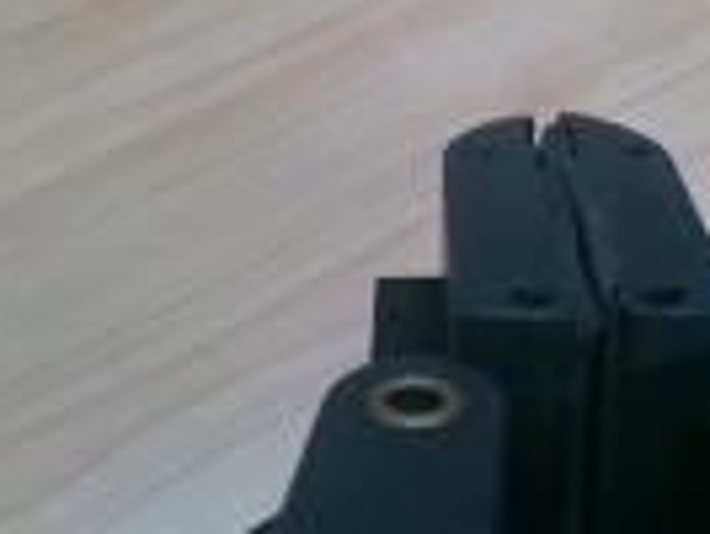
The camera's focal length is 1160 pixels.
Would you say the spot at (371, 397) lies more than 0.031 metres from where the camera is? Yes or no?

Yes

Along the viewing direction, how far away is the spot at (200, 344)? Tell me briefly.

Roughly 0.212 metres from the viewpoint.

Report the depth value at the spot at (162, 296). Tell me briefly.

About 0.216 metres.

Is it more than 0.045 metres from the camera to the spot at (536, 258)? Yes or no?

Yes

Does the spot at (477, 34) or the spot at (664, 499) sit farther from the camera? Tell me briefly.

That would be the spot at (477, 34).

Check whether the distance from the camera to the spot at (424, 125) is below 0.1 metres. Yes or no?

No

